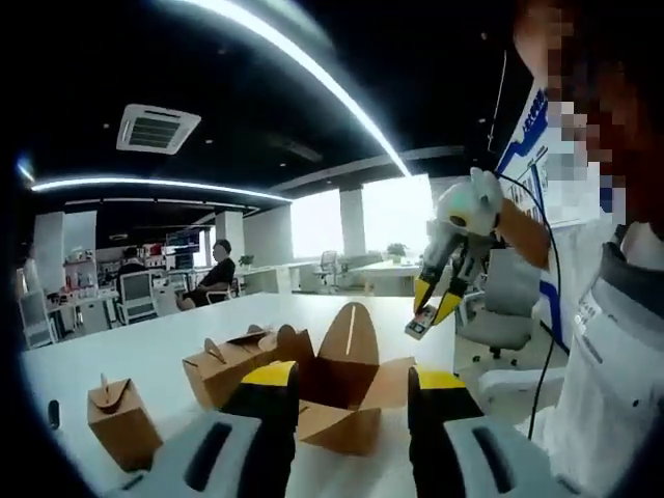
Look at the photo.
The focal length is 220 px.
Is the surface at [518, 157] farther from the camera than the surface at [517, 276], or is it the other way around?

That would be the surface at [518, 157].

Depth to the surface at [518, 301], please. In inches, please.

44.6 inches or so.

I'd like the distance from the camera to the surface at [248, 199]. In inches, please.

The camera is 191.9 inches from the surface at [248, 199].

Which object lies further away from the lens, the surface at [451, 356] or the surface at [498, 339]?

The surface at [498, 339] is deeper.

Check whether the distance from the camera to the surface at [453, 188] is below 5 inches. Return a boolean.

false

